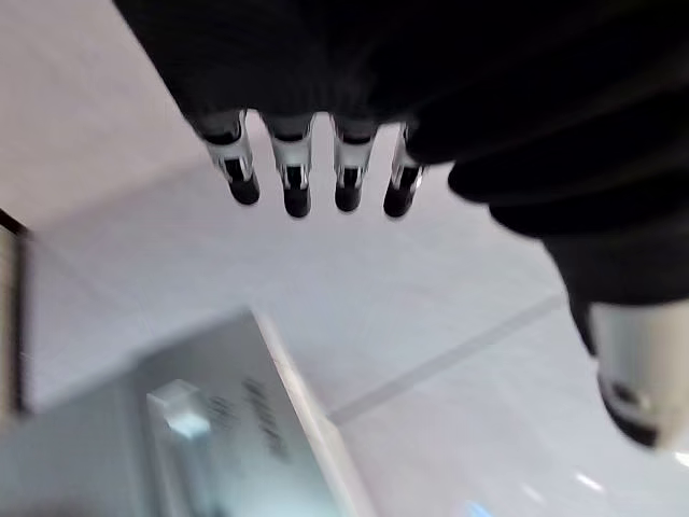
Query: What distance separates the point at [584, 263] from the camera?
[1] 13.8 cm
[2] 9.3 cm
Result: [2]
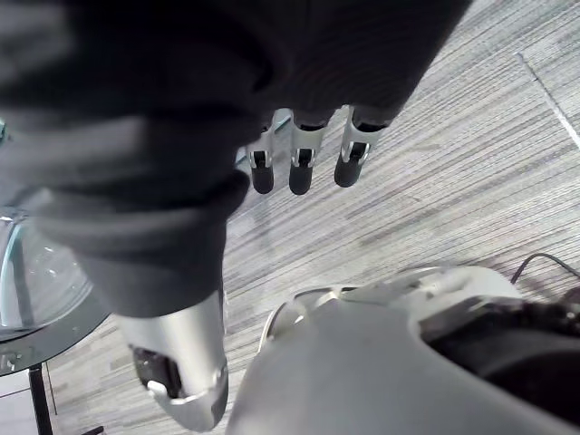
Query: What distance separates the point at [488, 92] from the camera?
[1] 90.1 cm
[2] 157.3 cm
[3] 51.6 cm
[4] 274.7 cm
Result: [3]
